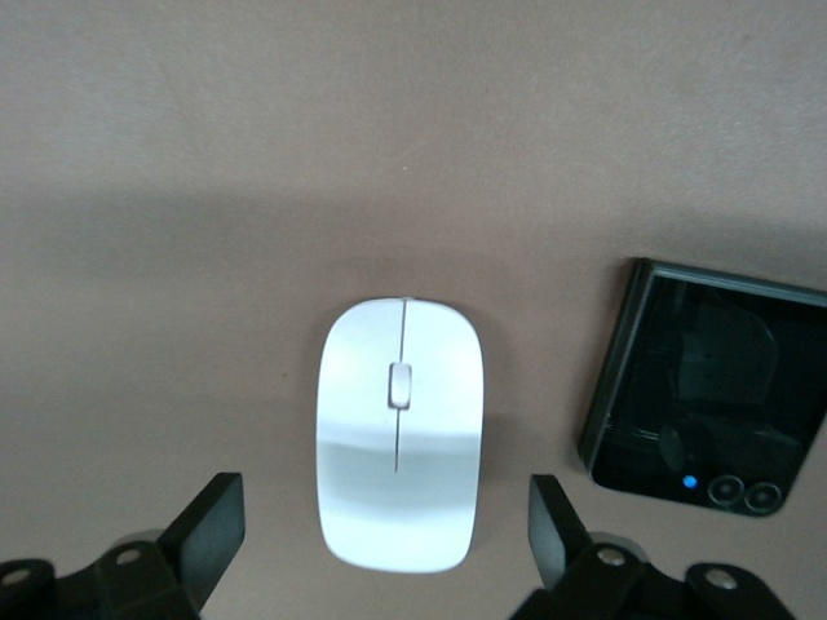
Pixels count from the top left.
Query: Please report the up or down distance, in the wrist camera image, between the gripper's pointing line and the mouse. (Unit: centimetres) Format: JSON Use signs: + is up.
Result: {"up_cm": 3.6}
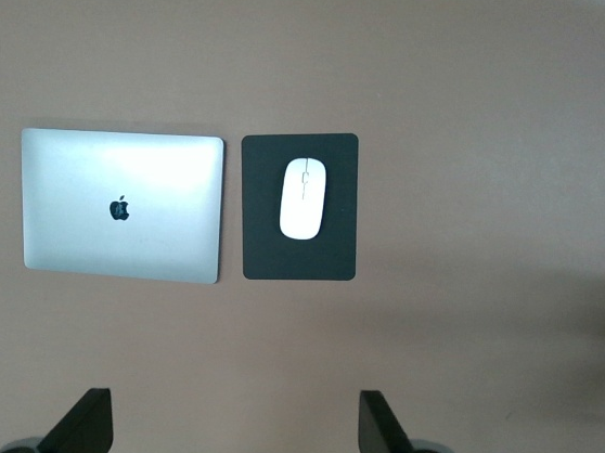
Query: Please report the up or down distance, in the wrist camera image, between the gripper's pointing line and the mouse. (Unit: centimetres) Format: JSON Positive means up.
Result: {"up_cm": 9.5}
